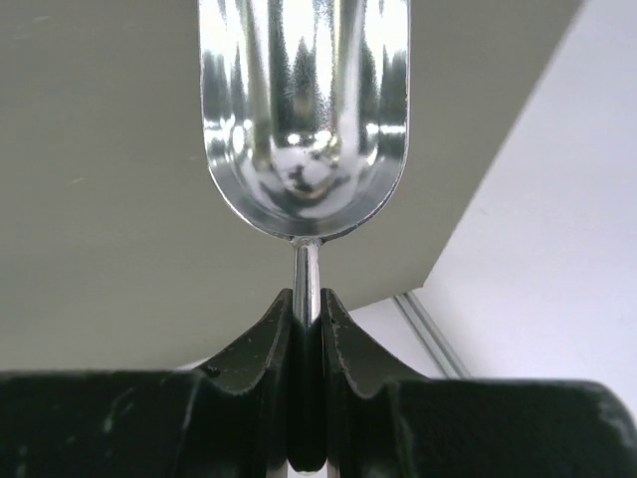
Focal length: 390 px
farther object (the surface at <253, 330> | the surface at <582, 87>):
the surface at <582, 87>
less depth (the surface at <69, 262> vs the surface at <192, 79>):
the surface at <192, 79>
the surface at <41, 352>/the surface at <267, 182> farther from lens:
the surface at <41, 352>
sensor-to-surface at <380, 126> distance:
111 millimeters
